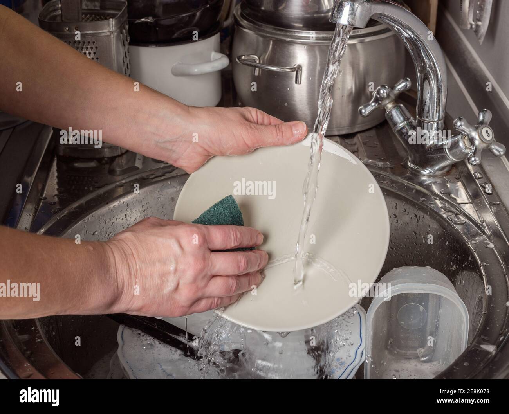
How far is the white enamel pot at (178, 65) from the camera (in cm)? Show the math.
Edges: (129, 64), (228, 64)
Actual size ≈ 18.9 cm
Apparent size = 228 - 129 = 99 px
Focal length ≈ 550 px
Distance = focal length · actual size / apparent size = 550 · 18.9 / 99 = 105.0 cm
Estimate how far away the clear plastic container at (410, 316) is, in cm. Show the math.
Edges: (416, 266), (416, 378)
Actual size ≈ 15.0 cm
Apparent size = 378 - 266 = 112 px
Distance = focal length · actual size / apparent size = 550 · 15.0 / 112 = 73.7 cm
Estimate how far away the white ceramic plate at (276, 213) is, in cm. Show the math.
Edges: (173, 217), (389, 217)
Actual size ≈ 29.3 cm
Apparent size = 389 - 173 = 216 px
Distance = focal length · actual size / apparent size = 550 · 29.3 / 216 = 74.6 cm
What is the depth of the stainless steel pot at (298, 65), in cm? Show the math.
Edges: (231, 65), (406, 65)
Actual size ≈ 30.9 cm
Apparent size = 406 - 231 = 175 px
Distance = focal length · actual size / apparent size = 550 · 30.9 / 175 = 97.1 cm
